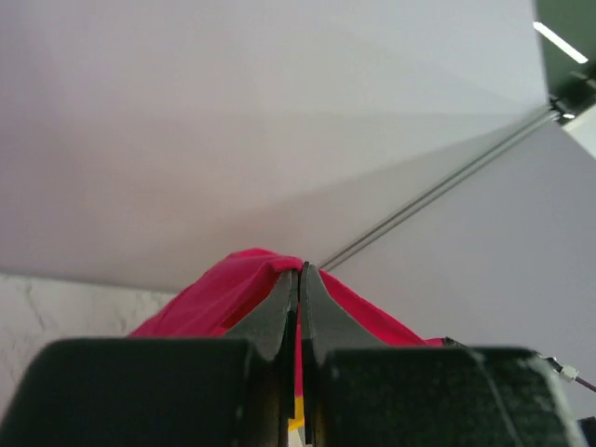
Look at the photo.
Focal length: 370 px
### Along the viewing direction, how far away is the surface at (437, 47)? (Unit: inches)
I'd say 22.6 inches.

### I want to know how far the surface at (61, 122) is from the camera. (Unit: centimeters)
46.0 centimeters from the camera.

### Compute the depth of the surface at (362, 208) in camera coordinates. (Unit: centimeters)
91.5 centimeters.

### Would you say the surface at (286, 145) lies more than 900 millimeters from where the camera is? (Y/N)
N.

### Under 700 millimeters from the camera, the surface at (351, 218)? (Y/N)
N.

